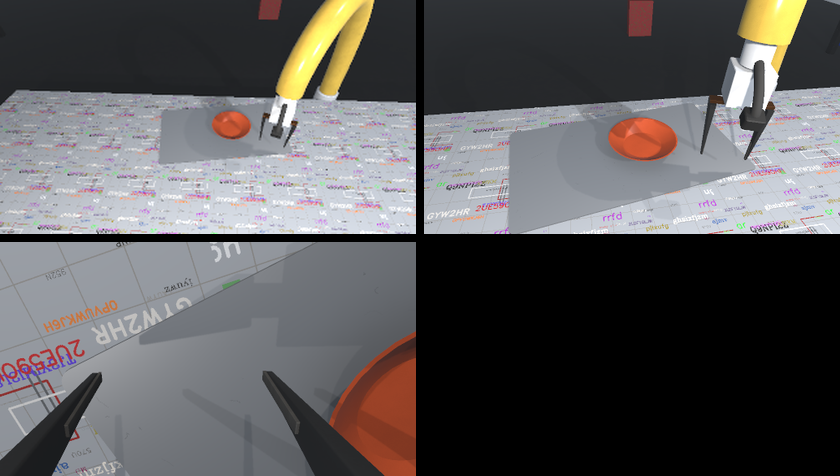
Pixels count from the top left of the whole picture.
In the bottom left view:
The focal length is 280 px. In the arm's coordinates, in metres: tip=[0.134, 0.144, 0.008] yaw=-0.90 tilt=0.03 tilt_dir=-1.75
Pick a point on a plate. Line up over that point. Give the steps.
Plate: pixel (404, 408)
Going straight down, the gripper lands at: (181, 347)
Gap right in the picture ≈ 0.149 m
Gap up in the picture ≈ -0.043 m
Picture right, in the arm's axes = (cos(yaw), sin(yaw)) = (cos(-0.90), sin(-0.90)) = (0.622, -0.783)
Picture up, in the arm's axes = (-sin(yaw), cos(yaw)) = (0.783, 0.622)
Move = gap right × picture right + gap up × picture up = 0.149 × (0.622, -0.783) + (-0.043) × (0.783, 0.622) = (0.059, -0.143) m
Target = tip + move = (0.134, 0.144) + (0.059, -0.143) = (0.193, 0.001) m
Length of the move = √(0.059² + (-0.143)²) = 0.155 m
Lined up before moving (within 0.02 m)? 0.155 ≥ 0.02, so no
